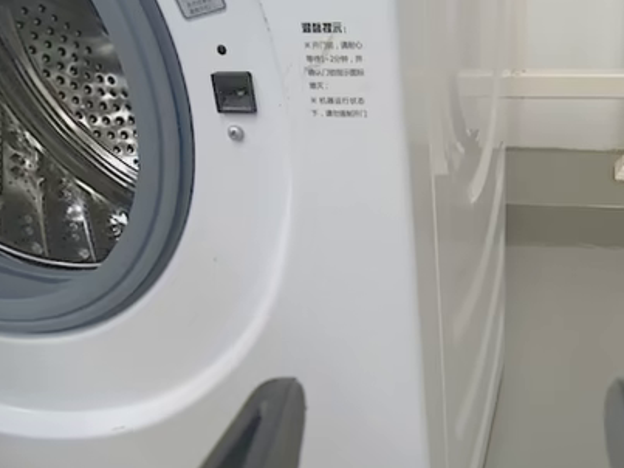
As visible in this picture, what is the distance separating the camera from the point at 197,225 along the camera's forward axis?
1.497 feet

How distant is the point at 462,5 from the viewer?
0.495 m

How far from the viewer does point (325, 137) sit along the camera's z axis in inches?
15.09

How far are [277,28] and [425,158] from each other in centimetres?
10.0

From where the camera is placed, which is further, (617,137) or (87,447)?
(617,137)

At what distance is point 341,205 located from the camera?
399 mm

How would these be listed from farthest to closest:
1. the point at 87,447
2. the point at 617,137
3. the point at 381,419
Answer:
the point at 617,137 → the point at 87,447 → the point at 381,419

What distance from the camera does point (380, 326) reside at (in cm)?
42.6

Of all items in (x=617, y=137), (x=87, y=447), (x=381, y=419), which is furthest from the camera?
(x=617, y=137)

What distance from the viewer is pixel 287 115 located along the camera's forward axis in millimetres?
389

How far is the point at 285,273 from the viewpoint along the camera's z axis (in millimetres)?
430

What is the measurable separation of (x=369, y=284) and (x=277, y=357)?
0.262 ft

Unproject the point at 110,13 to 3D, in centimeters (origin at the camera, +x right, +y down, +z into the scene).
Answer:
(-9.8, -10.9, 40.6)

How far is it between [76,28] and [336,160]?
0.497 m

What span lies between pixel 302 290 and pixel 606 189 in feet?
2.811

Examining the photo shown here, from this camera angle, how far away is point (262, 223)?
0.437m

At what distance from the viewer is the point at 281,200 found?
425 mm

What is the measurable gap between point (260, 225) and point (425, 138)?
0.343ft

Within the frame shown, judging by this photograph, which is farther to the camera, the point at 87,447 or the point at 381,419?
the point at 87,447

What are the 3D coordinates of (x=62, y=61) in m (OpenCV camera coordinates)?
(-0.242, -0.168, 0.810)

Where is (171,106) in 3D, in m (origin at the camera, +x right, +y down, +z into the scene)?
(-0.072, -0.066, 0.422)

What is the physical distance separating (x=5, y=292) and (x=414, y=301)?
28.7cm
